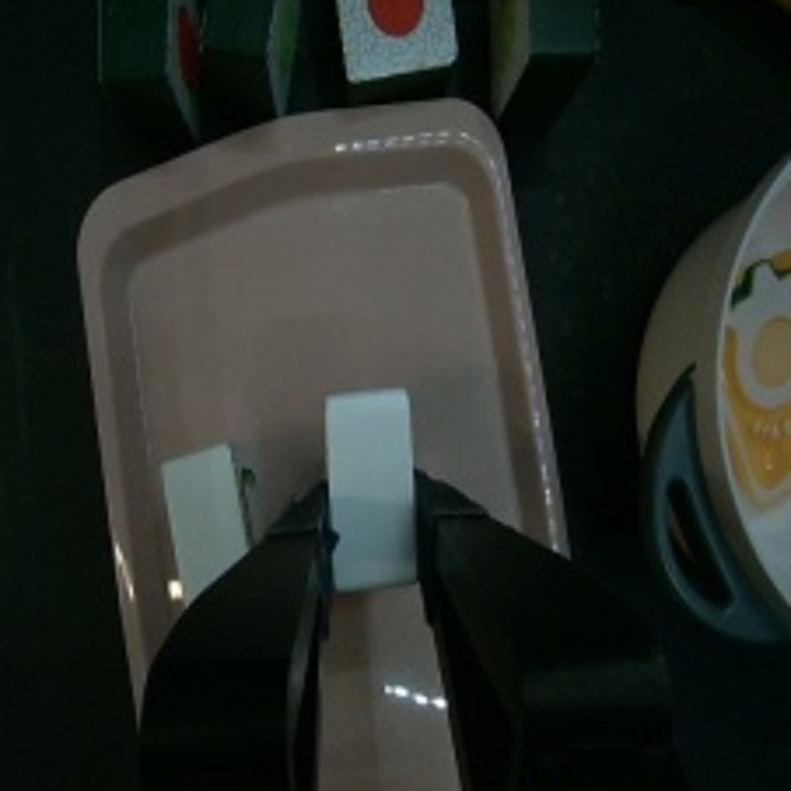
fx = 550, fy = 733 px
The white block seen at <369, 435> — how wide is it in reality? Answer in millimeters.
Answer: 19 mm.
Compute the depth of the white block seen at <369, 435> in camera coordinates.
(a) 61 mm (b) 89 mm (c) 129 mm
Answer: c
